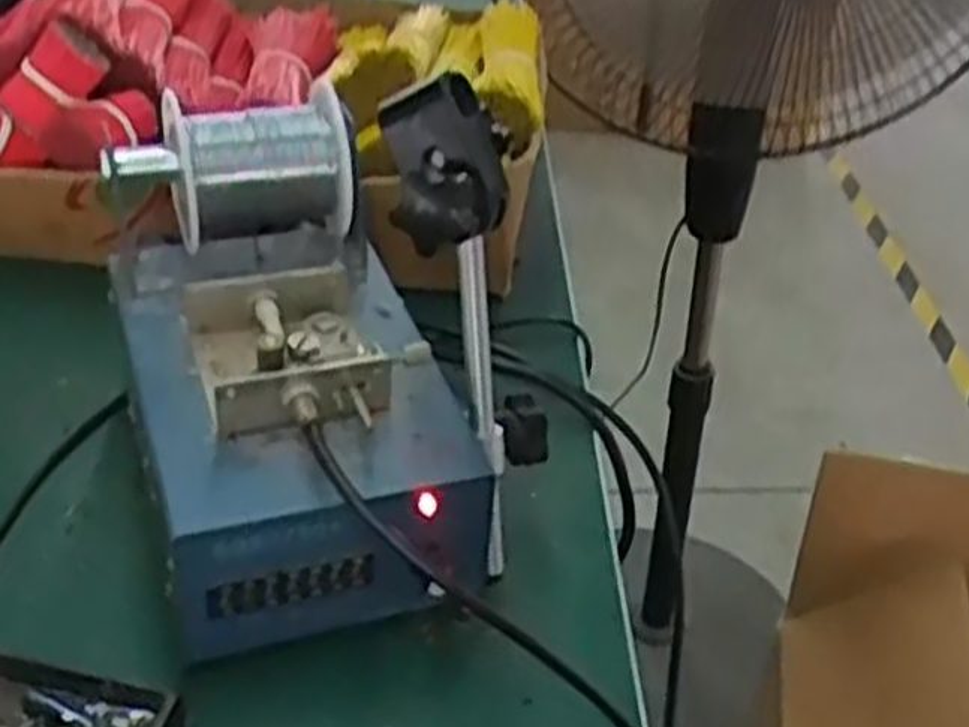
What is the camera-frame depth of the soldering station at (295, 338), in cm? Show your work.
Edge pixels: (167, 91), (270, 645)
True size parallel to the image plane: about 21.5 cm
Apparent size = sqrt((270 - 167)^2 + (645 - 91)^2) = 563 px
Focal length: about 1180 px
Depth = focal length * true size / apparent size = 1180 * 21.5 / 563 = 45.1 cm
